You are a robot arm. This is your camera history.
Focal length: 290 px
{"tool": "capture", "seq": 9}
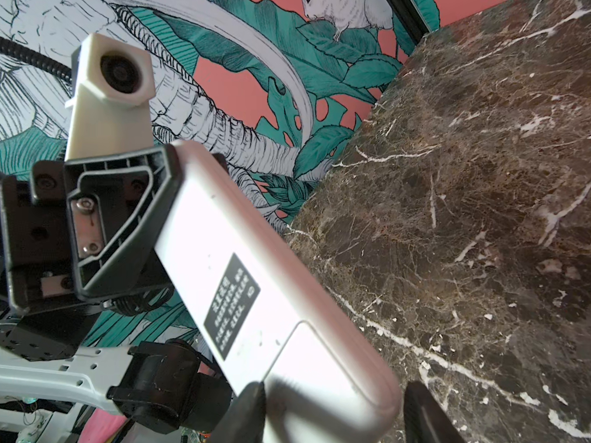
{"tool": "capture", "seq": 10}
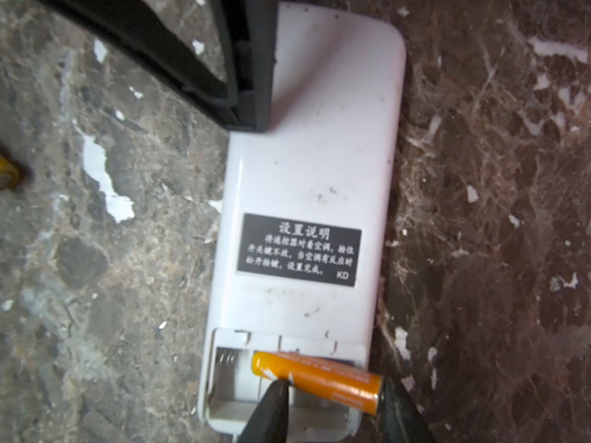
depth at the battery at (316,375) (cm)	8.9
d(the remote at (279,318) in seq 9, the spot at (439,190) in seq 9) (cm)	31.9
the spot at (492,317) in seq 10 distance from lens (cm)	10.6
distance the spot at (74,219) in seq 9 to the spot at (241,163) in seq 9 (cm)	52.3
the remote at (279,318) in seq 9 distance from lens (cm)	9.2
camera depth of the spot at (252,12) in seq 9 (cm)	60.3
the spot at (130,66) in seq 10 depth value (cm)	11.5
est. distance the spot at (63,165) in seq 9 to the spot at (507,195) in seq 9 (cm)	34.1
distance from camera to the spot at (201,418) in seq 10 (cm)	9.6
